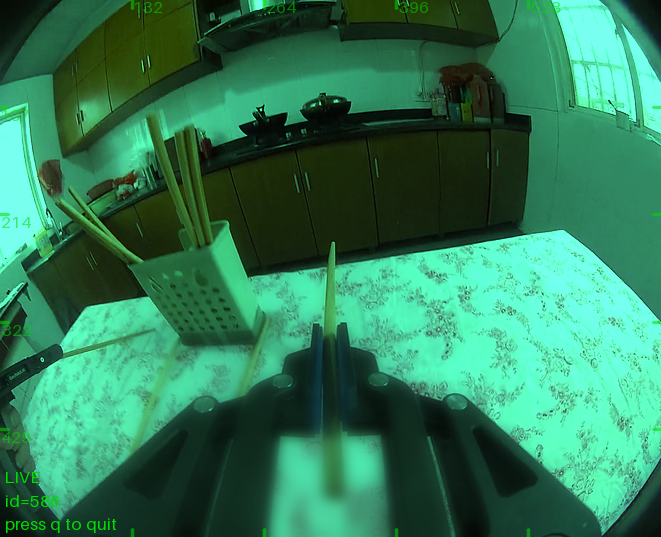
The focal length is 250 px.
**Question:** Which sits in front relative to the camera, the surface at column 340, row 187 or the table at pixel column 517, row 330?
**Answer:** The table at pixel column 517, row 330.

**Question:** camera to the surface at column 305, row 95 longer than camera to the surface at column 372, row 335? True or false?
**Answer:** True.

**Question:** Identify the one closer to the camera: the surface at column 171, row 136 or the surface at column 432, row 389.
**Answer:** The surface at column 432, row 389.

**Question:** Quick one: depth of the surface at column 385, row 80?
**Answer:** About 1.4m.

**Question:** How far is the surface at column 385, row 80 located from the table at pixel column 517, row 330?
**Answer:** About 1.9m.

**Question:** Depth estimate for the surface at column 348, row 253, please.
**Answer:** About 1.6m.

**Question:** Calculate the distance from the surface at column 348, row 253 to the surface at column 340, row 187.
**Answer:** About 0.4m.

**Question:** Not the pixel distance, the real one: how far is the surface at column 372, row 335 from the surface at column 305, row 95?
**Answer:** About 1.8m.

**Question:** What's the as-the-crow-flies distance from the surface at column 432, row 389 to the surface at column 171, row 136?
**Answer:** About 2.2m.

